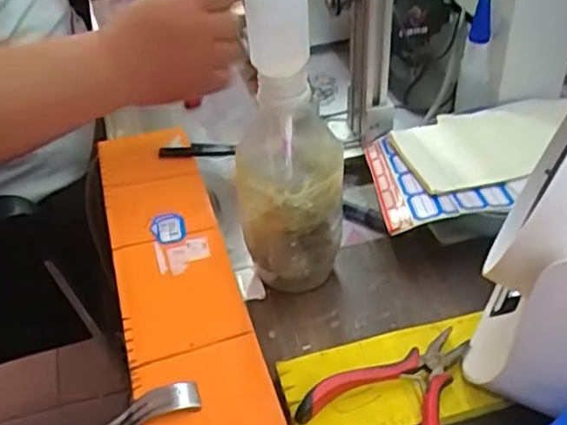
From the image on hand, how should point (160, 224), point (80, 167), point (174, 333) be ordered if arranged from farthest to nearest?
point (80, 167) → point (160, 224) → point (174, 333)

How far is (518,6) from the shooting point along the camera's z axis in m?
0.507

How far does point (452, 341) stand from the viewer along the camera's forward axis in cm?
41.0

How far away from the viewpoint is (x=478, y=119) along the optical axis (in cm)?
58.0

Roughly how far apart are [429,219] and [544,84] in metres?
0.196

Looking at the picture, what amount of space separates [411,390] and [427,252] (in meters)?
0.140

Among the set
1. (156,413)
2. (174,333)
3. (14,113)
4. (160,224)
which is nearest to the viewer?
(156,413)

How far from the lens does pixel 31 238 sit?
2.257 ft

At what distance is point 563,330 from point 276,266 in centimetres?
20.8

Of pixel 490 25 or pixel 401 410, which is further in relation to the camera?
pixel 490 25

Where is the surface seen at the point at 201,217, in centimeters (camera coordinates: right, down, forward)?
(-6.3, 0.4, 50.9)

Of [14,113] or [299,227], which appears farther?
[14,113]

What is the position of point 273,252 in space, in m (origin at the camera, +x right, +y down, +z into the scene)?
(-0.007, 0.028, 0.456)

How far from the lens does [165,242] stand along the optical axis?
0.503 m

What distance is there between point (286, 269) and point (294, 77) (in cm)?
13.9

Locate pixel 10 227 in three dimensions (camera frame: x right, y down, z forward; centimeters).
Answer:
(-28.1, 1.6, 68.0)

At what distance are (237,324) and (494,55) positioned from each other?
0.313 metres

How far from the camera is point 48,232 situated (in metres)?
0.684

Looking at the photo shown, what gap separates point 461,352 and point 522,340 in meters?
0.079

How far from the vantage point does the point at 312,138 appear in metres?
0.411

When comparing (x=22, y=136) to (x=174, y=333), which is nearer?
(x=174, y=333)

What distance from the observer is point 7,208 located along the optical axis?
2.202 feet

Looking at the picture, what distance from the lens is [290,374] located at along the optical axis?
16.16 inches
